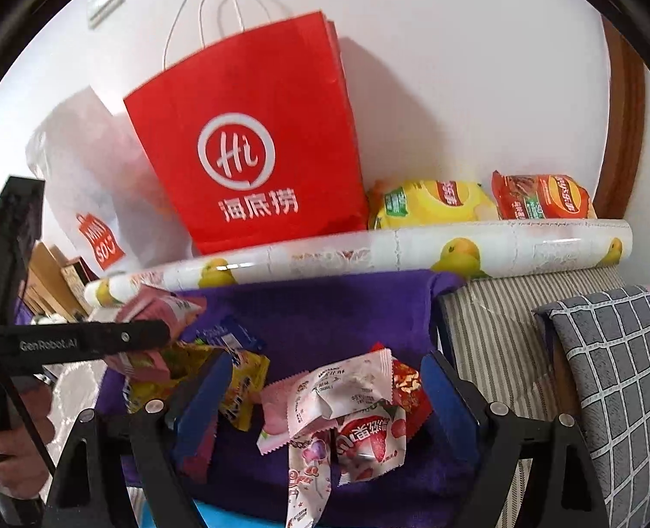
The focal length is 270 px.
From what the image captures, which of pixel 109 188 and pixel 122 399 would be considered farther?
pixel 109 188

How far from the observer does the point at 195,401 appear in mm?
74

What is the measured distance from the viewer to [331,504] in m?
0.127

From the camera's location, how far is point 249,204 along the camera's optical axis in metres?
0.278

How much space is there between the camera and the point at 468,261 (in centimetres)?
22.1

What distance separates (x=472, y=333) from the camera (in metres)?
0.212

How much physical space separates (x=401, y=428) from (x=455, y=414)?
0.236 feet

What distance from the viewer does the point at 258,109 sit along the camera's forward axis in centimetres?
20.4

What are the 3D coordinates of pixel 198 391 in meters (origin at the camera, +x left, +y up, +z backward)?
(0.045, -0.044, -0.078)

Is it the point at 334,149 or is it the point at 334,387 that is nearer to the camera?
the point at 334,387

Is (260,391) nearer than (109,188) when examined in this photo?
Yes

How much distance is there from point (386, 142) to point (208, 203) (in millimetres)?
238

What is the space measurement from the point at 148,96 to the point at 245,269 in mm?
219

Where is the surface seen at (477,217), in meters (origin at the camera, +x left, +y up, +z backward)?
(-0.179, 0.057, -0.275)

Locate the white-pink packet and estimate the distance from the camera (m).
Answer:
(344,388), 0.149 m

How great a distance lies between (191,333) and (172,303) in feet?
0.379

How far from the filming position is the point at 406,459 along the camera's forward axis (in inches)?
5.51

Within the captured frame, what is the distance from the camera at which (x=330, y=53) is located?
0.555 feet
